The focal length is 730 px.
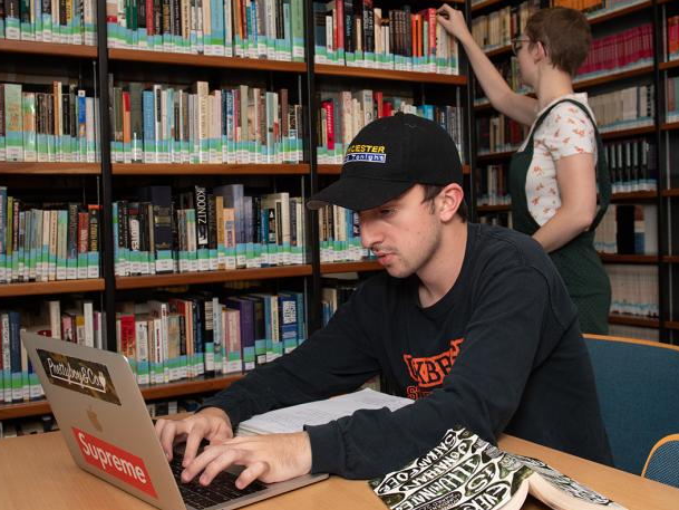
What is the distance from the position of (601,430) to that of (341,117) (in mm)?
1814

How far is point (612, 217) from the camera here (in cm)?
402

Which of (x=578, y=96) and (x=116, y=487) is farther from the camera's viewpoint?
(x=578, y=96)

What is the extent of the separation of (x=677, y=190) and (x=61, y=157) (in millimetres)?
2864

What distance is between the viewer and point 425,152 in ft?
4.17

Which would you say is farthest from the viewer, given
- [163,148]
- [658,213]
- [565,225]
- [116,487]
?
[658,213]

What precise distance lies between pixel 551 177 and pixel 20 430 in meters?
1.85

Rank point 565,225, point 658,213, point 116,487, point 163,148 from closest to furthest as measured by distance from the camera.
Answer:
point 116,487
point 565,225
point 163,148
point 658,213

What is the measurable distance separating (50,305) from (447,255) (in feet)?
5.03

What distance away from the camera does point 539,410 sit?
1.26 m

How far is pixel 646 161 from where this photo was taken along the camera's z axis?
3.80 meters

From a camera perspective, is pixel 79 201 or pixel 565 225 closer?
pixel 565 225

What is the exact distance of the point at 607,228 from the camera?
4046 mm

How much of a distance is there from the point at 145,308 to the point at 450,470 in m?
1.91

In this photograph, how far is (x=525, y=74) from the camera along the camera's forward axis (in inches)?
92.7

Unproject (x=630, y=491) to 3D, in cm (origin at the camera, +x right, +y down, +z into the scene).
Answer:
(36, 29, 91)

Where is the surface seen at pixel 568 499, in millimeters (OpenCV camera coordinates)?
(254, 271, 814)

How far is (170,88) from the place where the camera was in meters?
2.59

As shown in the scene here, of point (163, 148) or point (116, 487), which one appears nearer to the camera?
point (116, 487)

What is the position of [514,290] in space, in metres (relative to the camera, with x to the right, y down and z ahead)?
(0.28, 0.06, 1.19)

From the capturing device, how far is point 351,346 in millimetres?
1473

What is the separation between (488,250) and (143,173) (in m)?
1.47

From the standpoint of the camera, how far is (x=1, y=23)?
7.42 feet
